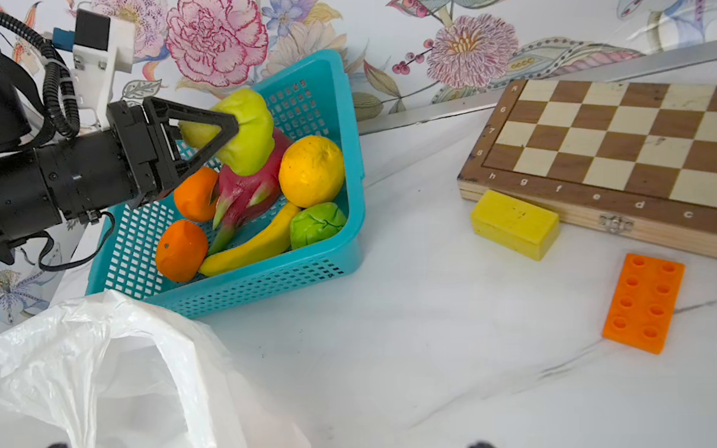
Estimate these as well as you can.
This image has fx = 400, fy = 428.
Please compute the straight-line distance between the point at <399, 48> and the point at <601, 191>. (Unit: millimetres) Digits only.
257
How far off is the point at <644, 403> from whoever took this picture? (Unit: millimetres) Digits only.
312
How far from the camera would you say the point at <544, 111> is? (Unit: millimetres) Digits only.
421
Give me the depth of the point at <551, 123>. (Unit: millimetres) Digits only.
412
